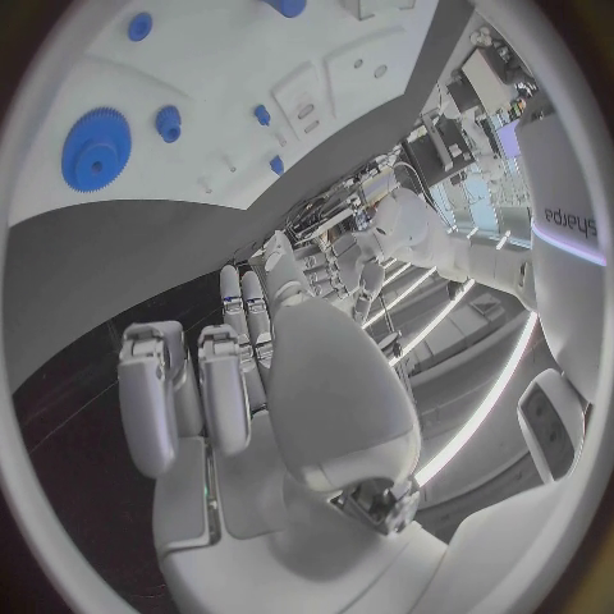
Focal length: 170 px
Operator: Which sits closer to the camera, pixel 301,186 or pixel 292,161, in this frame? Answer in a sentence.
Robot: I'd say pixel 292,161.
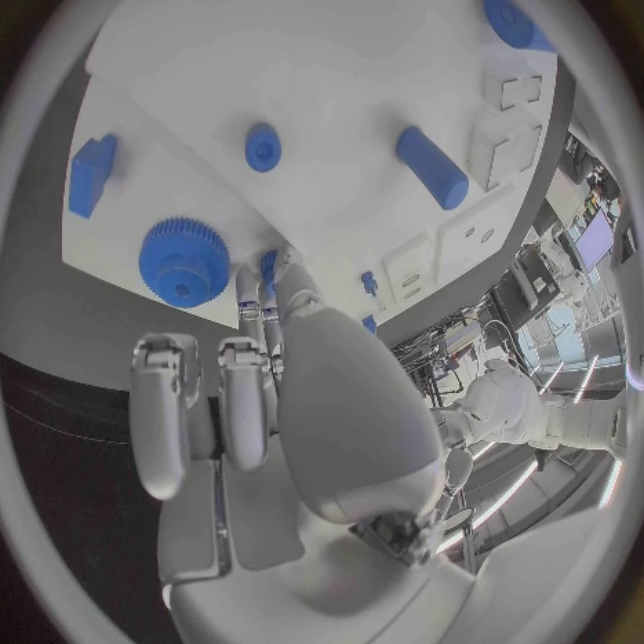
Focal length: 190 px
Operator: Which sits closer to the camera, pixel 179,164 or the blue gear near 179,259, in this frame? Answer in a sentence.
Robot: I'd say pixel 179,164.
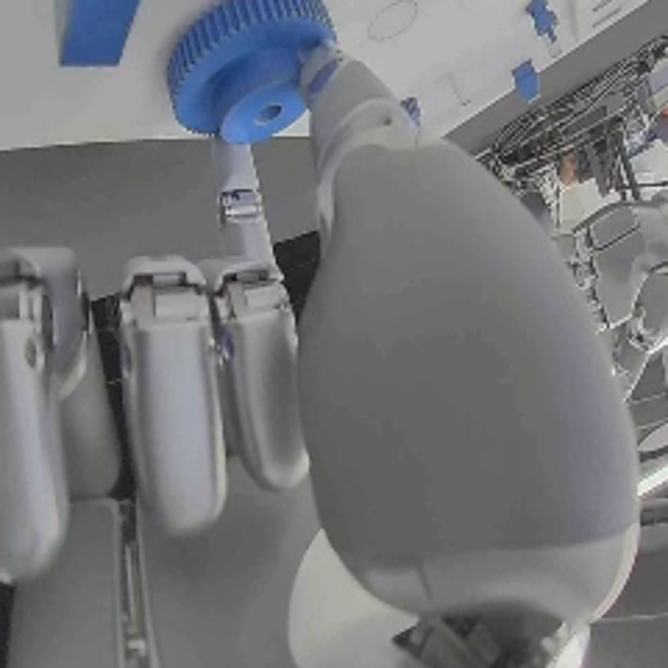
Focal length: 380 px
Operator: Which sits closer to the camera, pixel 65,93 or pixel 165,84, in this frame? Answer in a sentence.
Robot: I'd say pixel 65,93.
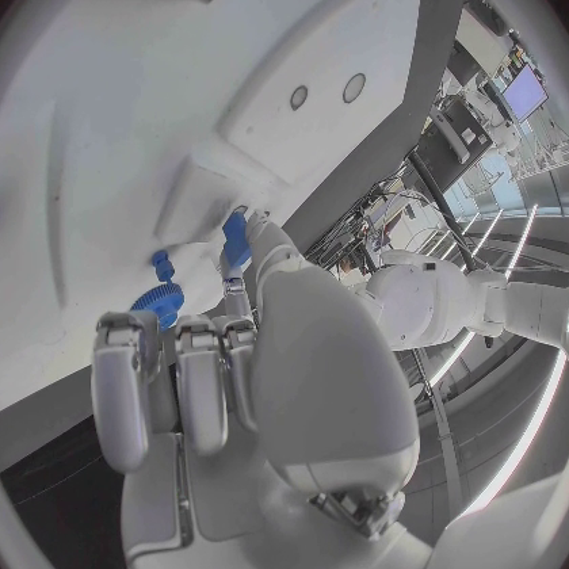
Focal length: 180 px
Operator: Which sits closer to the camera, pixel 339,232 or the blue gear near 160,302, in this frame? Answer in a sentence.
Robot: I'd say the blue gear near 160,302.
